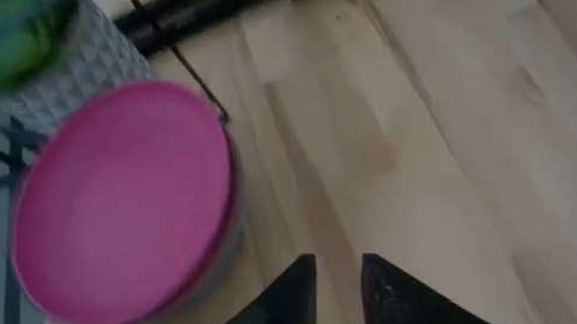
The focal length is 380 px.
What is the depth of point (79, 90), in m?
0.332
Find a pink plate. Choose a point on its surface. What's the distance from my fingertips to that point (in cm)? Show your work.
Where the fingertips would meet: at (345, 274), depth ≈ 11.0 cm
Pink plate: at (124, 205), depth ≈ 29.2 cm
Ahead = object depth − fingertip depth = 29.2 − 11.0 = 18.2 cm
Right of the fingertips ≈ -15.2 cm
Down from the fingertips ≈ -2.1 cm
Distance = √(ahead² + right² + down²) = √(18.2² + (-15.2)² + (-2.1)²) = 23.8 cm
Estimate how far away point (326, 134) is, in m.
0.365
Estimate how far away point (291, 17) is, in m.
0.433
